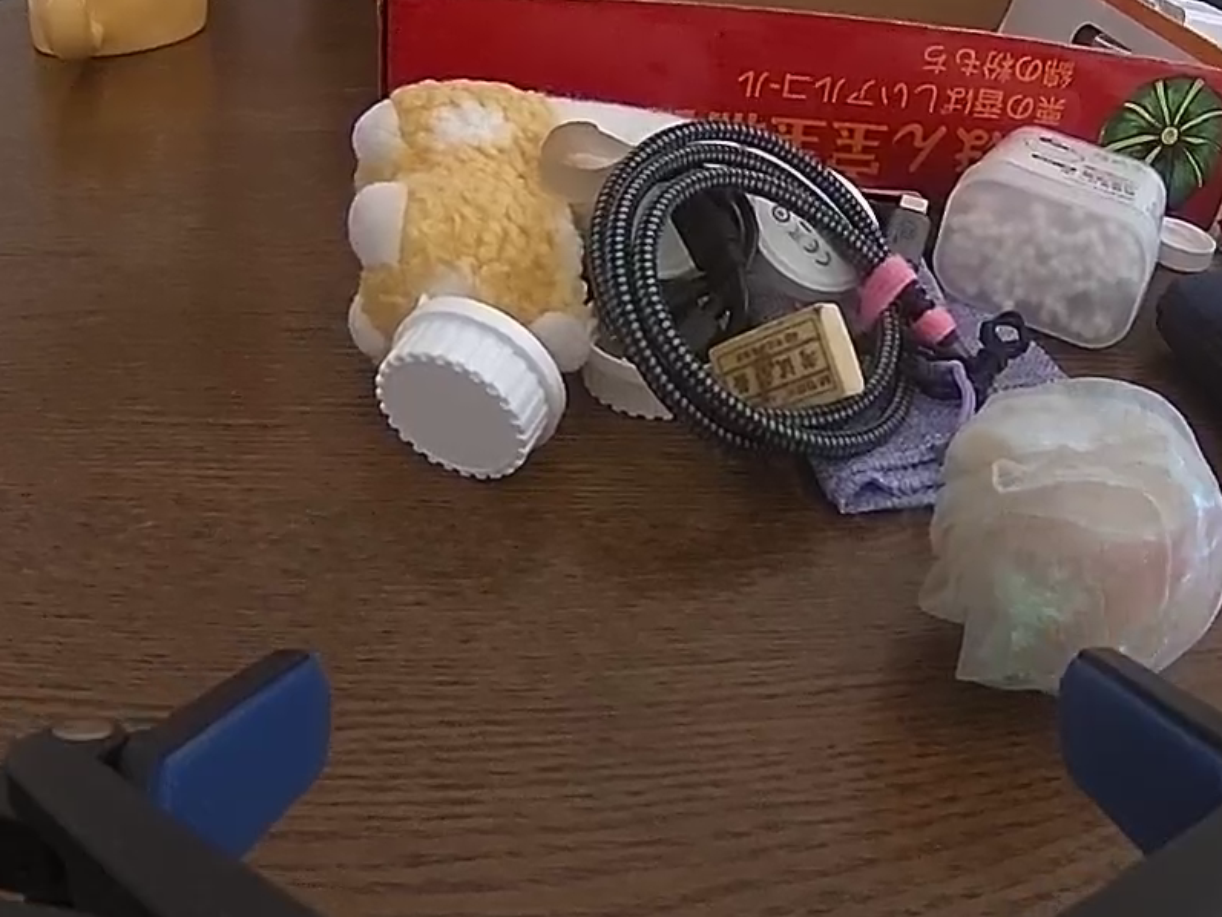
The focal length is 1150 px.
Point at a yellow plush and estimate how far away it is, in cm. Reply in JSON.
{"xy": [451, 200], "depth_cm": 25.8}
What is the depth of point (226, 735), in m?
0.103
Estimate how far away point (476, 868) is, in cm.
17.1
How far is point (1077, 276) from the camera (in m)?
0.322
